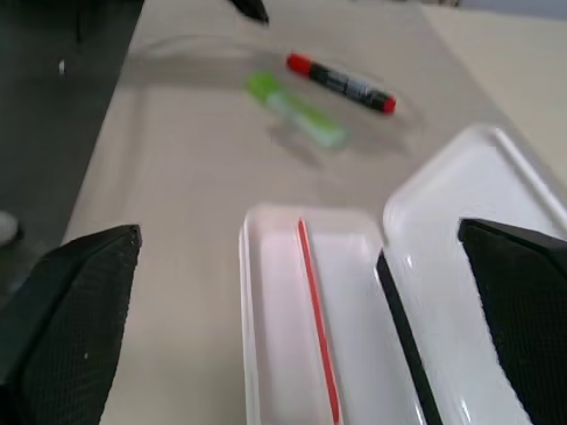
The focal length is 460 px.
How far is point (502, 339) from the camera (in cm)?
8.6
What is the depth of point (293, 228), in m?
0.314
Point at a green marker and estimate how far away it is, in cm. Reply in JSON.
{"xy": [263, 85], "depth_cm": 43.7}
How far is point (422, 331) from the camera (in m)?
0.253
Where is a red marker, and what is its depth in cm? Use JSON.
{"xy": [331, 79], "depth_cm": 46.7}
